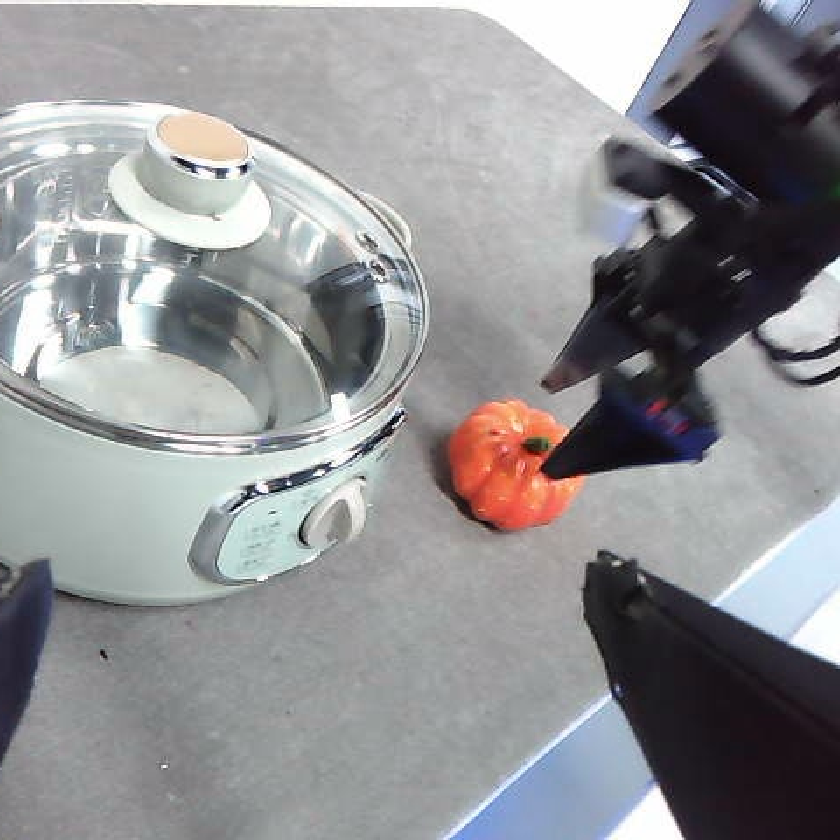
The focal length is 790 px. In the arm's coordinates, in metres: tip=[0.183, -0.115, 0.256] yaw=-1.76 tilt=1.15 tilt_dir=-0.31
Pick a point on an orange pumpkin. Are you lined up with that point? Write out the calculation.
Orange pumpkin: at (503, 445)
Where the gripper would land if it went straight down: below the picture
Gap right in the picture ≈ 0.169 m
Gap up in the picture ≈ 0.253 m
Picture right, in the arm's axes = (cos(yaw), sin(yaw)) = (cos(-1.76), sin(-1.76)) = (-0.188, -0.982)
Picture up, in the arm's axes = (-sin(yaw), cos(yaw)) = (0.982, -0.188)
Move = gap right × picture right + gap up × picture up = 0.169 × (-0.188, -0.982) + 0.253 × (0.982, -0.188) = (0.217, -0.214) m
Goal = tip + move = (0.183, -0.115) + (0.217, -0.214) = (0.400, -0.329) m
Distance to move = √(0.217² + (-0.214)²) = 0.305 m
Lined up (within 0.02 m)? 0.305 ≥ 0.02, so no
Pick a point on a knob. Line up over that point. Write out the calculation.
Knob: at (335, 520)
Where the gripper would land if it went straight down: below the picture
Gap right in the picture ≈ 0.051 m
Gap up in the picture ≈ 0.145 m
Picture right, in the arm's axes = (cos(yaw), sin(yaw)) = (cos(-1.76), sin(-1.76)) = (-0.188, -0.982)
Picture up, in the arm's axes = (-sin(yaw), cos(yaw)) = (0.982, -0.188)
Move = gap right × picture right + gap up × picture up = 0.051 × (-0.188, -0.982) + 0.145 × (0.982, -0.188) = (0.133, -0.077) m
Goal = tip + move = (0.183, -0.115) + (0.133, -0.077) = (0.316, -0.192) m
Distance to move = √(0.133² + (-0.077)²) = 0.154 m
Lined up already (within 0.02 m)? 0.154 ≥ 0.02, so no
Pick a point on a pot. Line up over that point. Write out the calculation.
Pot: at (156, 328)
Where the gripper would land if it went straight down: below the picture
Gap right in the picture ≈ -0.047 m
Gap up in the picture ≈ 0.317 m
Picture right, in the arm's axes = (cos(yaw), sin(yaw)) = (cos(-1.76), sin(-1.76)) = (-0.188, -0.982)
Picture up, in the arm's axes = (-sin(yaw), cos(yaw)) = (0.982, -0.188)
Move = gap right × picture right + gap up × picture up = -0.047 × (-0.188, -0.982) + 0.317 × (0.982, -0.188) = (0.320, -0.013) m
Goal = tip + move = (0.183, -0.115) + (0.320, -0.013) = (0.503, -0.128) m
Distance to move = √(0.320² + (-0.013)²) = 0.320 m
Lined up already (within 0.02 m)? 0.320 ≥ 0.02, so no
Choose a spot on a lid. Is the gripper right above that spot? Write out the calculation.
Lid: at (137, 266)
Where the gripper would land if it went straight down: below the picture
Gap right in the picture ≈ -0.064 m
Gap up in the picture ≈ 0.317 m
Picture right, in the arm's axes = (cos(yaw), sin(yaw)) = (cos(-1.76), sin(-1.76)) = (-0.188, -0.982)
Picture up, in the arm's axes = (-sin(yaw), cos(yaw)) = (0.982, -0.188)
Move = gap right × picture right + gap up × picture up = -0.064 × (-0.188, -0.982) + 0.317 × (0.982, -0.188) = (0.323, 0.003) m
Goal = tip + move = (0.183, -0.115) + (0.323, 0.003) = (0.506, -0.112) m
Distance to move = √(0.323² + 0.003²) = 0.323 m
Lined up (within 0.02 m)? 0.323 ≥ 0.02, so no
